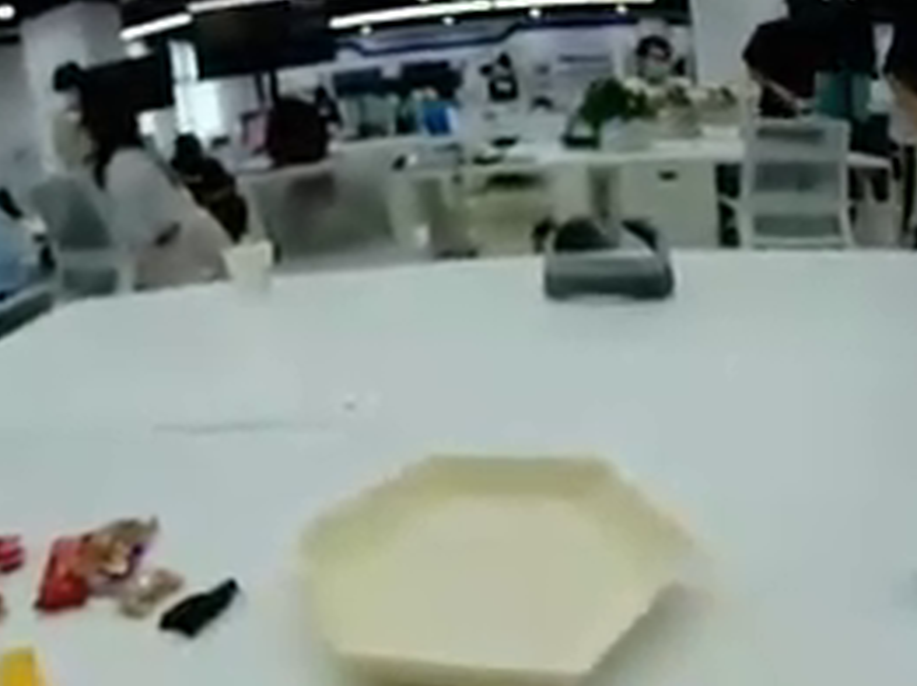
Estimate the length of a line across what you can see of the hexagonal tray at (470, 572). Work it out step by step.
Actual size ≈ 19.9 cm
Edges: (305, 568), (672, 581)
Apparent size = √((672 - 305)² + (581 - 568)²) = 367 px
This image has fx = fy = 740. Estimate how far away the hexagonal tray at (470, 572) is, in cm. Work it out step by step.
Depth = focal length × actual size / apparent size = 740 × 19.9 / 367 = 40.1 cm
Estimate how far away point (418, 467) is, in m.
0.480
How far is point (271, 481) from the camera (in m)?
0.558
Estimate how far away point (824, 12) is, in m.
2.801
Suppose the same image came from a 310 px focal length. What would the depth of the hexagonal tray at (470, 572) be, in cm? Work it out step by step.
Depth = focal length × actual size / apparent size = 310 × 19.9 / 367 = 16.8 cm
